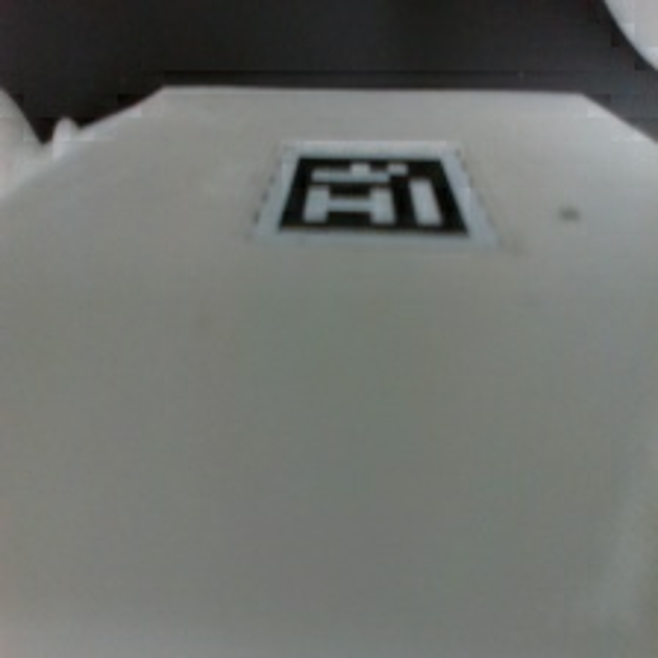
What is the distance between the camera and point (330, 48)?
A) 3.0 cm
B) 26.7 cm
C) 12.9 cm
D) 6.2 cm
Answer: C) 12.9 cm
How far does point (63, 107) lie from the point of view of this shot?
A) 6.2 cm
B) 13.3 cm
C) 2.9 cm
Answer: B) 13.3 cm
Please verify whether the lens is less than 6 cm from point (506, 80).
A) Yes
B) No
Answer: B) No
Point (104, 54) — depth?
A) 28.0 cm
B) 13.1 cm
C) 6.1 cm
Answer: B) 13.1 cm
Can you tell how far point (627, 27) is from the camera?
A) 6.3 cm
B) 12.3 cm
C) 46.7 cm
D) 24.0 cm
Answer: B) 12.3 cm
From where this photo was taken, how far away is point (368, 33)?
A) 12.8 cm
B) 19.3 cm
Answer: A) 12.8 cm
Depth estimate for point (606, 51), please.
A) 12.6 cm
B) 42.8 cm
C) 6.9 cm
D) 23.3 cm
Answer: A) 12.6 cm
